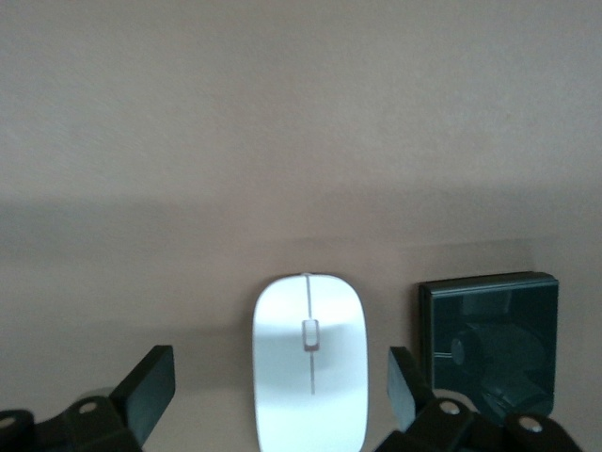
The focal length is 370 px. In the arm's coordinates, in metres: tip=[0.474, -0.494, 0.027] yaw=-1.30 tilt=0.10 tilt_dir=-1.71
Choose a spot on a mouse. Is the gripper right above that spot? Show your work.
Mouse: pixel (310, 343)
Going straight down, the gripper lands at: (280, 357)
Offset right in the image: about 0.014 m
Offset up in the image: about 0.006 m
Image right, in the arm's axes = (cos(yaw), sin(yaw)) = (cos(-1.30), sin(-1.30)) = (0.267, -0.964)
Image up, in the arm's axes = (-sin(yaw), cos(yaw)) = (0.964, 0.267)
Move = offset right * image right + offset up * image up = 0.014 * (0.267, -0.964) + 0.006 * (0.964, 0.267) = (0.010, -0.012) m
New position = tip + move = (0.474, -0.494) + (0.010, -0.012) = (0.484, -0.506) m
Distance to move = sqrt(0.010^2 + (-0.012)^2) = 0.016 m
Lined up (within 0.02 m)? 0.016 < 0.02, so yes
